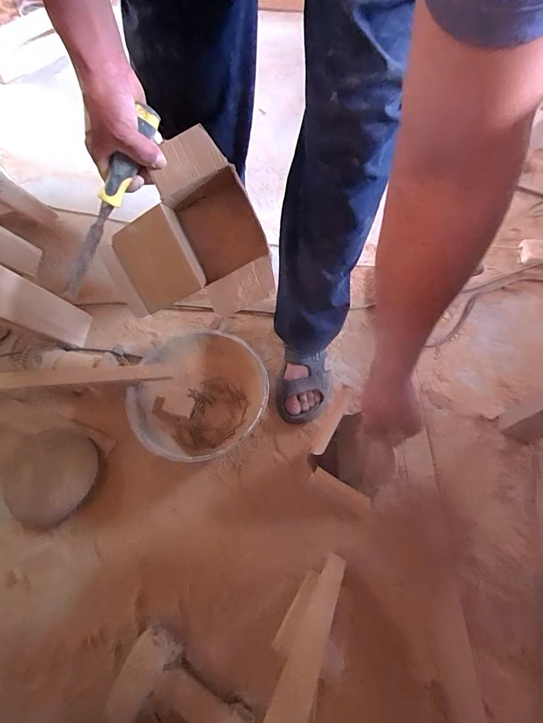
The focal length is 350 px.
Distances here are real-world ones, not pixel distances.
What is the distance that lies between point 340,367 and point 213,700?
1.939 feet

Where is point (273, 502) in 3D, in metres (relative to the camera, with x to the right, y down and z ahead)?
(0.003, 0.257, 0.652)

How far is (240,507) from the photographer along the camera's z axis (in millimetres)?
650

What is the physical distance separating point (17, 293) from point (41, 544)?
0.43m

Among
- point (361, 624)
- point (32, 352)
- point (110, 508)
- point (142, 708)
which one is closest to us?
point (142, 708)

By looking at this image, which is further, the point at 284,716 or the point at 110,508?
the point at 110,508

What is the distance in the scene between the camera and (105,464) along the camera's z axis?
2.178ft

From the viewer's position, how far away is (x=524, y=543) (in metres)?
0.61

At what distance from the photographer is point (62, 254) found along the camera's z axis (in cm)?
97.0

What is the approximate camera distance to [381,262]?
0.33m

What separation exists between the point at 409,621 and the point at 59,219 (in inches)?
48.85

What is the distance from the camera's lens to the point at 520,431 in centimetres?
68.0

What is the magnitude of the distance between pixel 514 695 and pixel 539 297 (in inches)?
32.81

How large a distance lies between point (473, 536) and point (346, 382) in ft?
1.17

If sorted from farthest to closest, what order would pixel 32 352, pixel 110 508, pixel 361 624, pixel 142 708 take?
1. pixel 32 352
2. pixel 110 508
3. pixel 361 624
4. pixel 142 708

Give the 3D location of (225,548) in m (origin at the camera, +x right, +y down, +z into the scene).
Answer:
(-0.081, 0.322, 0.614)

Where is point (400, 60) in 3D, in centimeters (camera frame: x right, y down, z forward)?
(12.3, -28.9, 32.7)

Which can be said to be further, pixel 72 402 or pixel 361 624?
pixel 72 402

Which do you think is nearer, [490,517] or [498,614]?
[498,614]

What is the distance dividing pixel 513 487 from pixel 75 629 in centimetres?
78.8

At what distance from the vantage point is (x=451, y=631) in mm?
557

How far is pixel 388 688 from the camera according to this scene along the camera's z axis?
20.49 inches

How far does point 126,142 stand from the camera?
38.9 centimetres
